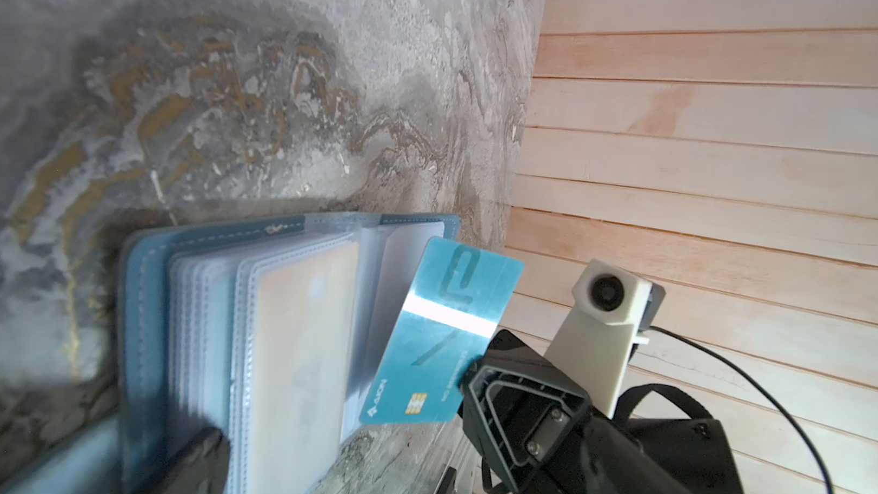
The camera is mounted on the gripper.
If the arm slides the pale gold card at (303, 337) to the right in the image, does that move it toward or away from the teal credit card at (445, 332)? toward
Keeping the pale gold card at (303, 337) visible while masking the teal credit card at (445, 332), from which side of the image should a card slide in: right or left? right
